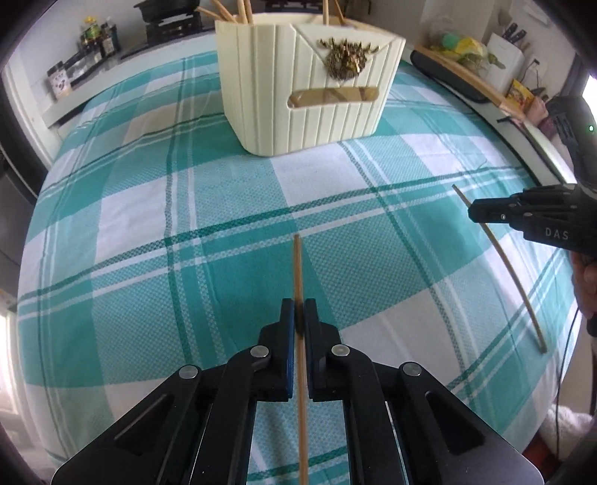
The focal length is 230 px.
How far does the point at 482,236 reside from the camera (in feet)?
0.602

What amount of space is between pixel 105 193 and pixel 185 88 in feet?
0.756

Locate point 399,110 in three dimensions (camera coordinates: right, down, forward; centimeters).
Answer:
(15.5, -20.6, 27.9)

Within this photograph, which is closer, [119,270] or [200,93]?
[119,270]

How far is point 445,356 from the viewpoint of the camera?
128 millimetres

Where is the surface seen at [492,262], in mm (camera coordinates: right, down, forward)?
(197, 15, 170)

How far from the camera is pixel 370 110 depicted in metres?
0.197

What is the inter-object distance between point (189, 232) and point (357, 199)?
137 millimetres

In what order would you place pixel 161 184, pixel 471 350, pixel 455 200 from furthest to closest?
pixel 455 200
pixel 161 184
pixel 471 350

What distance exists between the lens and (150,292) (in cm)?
13.6

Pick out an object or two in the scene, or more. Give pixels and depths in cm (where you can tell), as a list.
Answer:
- cream holder [306,85]: 14.7 cm
- brassy wreath ornament [344,59]: 13.2 cm
- checked tablecloth [150,224]: 16.1 cm
- wooden chopstick [299,277]

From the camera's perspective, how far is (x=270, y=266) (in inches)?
6.06

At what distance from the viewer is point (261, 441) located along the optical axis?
0.326 ft

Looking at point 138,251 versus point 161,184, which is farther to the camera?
point 161,184

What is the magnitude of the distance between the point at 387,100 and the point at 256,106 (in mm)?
257

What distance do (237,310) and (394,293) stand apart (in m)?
0.107

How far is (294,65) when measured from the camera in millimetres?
127

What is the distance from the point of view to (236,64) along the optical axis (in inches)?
5.17
